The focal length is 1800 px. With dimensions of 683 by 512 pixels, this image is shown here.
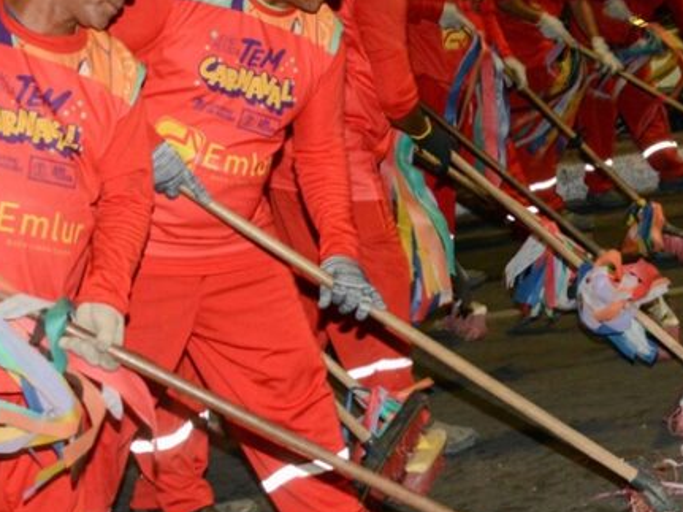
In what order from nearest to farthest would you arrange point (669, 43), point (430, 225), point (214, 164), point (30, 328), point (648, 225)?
point (30, 328) < point (214, 164) < point (430, 225) < point (648, 225) < point (669, 43)

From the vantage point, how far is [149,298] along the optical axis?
532 centimetres

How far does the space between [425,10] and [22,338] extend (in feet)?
17.0

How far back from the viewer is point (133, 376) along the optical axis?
180 inches

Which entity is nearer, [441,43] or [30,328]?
[30,328]

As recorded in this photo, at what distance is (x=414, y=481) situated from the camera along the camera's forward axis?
564 centimetres

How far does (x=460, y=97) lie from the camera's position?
909cm

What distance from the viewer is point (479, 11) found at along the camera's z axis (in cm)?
954

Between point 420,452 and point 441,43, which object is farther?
point 441,43

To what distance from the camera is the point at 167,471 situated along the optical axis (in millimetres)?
5853

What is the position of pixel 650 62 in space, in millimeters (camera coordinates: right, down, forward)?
(2096, -1313, 12153)

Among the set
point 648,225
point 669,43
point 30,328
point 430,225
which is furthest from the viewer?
point 669,43

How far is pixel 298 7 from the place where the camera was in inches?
204

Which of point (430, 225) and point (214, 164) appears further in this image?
point (430, 225)

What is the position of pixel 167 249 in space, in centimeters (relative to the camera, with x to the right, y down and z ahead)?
(-51, -2, 535)

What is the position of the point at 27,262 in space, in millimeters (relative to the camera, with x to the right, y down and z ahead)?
(-757, 15, 4405)

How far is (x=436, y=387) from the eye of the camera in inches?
301

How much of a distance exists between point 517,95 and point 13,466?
7128 millimetres

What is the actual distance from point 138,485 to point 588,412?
6.02 ft

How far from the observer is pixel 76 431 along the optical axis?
14.3 feet

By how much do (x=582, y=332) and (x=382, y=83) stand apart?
94.7 inches

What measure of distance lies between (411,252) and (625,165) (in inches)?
269

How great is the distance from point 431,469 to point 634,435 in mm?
1121
